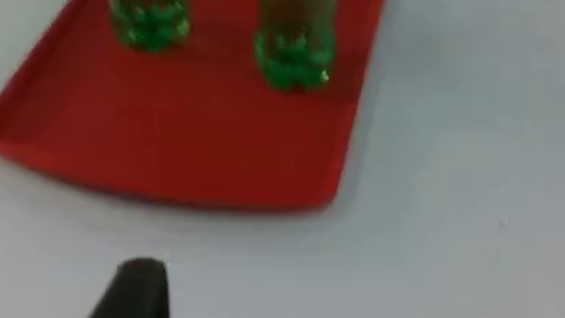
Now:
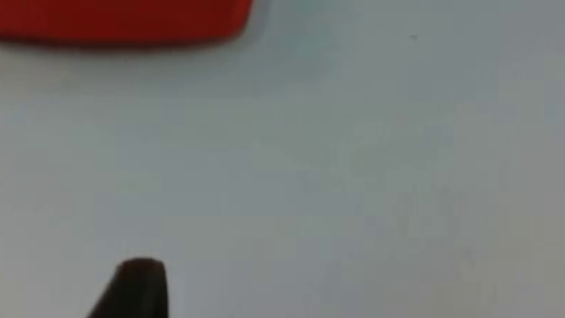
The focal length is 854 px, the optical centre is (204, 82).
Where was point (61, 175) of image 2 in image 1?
out of view
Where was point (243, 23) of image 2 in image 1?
[331, 197]
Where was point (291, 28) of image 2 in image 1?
[377, 206]
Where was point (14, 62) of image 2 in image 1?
[115, 217]
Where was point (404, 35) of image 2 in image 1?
[487, 222]
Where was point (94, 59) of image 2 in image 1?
[189, 220]
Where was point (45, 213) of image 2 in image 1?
out of view
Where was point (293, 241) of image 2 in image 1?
out of view
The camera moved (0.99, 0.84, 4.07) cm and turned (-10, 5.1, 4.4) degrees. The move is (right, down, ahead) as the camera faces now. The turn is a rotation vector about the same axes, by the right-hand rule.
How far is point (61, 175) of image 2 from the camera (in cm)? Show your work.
Same point in image 1: out of view, so can't triangulate
Depth by eye: about 46.3 cm
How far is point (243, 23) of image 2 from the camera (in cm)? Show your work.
Same point in image 1: (331, 197)
Lens distortion: small
Corrected for the turn = (331, 197) rotated by (10, -5.1, -4.4) degrees = (256, 40)
Parallax in y = 40 - 23 = 17 px
Pixels from centre = 40 - 82 = -42 px
Depth = (focal length * move down - pixels from centre * move ahead) / parallax = (854 * 0.84 - (-42) * 4.07) / 17 = (717.36 - (-170.94)) / 17 = 888.3 / 17 = 52.3 cm
